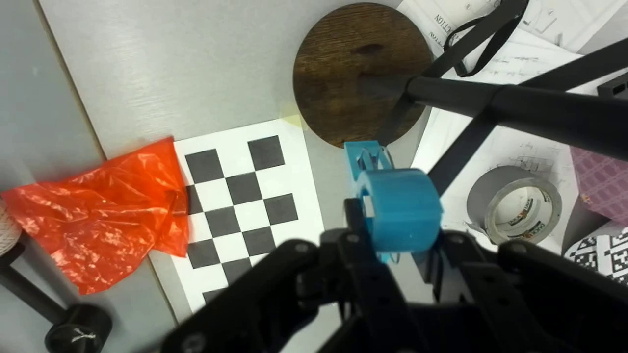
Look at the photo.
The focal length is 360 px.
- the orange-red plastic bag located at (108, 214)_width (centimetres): 18.3
